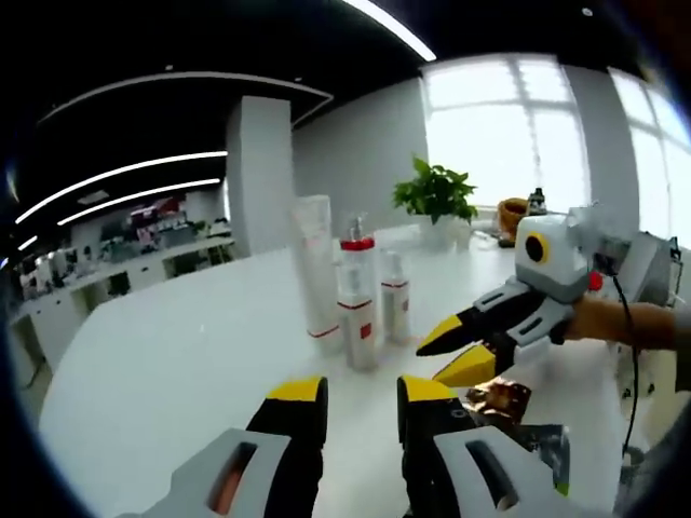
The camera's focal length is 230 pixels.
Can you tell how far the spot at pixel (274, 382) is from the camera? 21.9 cm
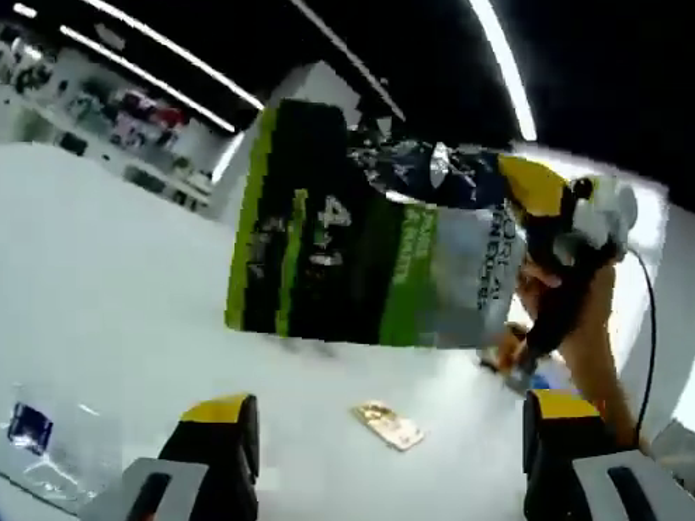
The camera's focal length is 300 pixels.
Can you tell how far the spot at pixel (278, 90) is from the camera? 295.4 cm
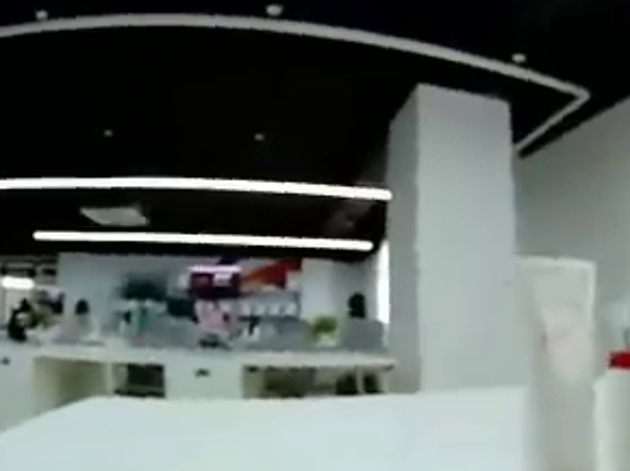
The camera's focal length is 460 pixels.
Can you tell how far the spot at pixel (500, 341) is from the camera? 278.1 cm
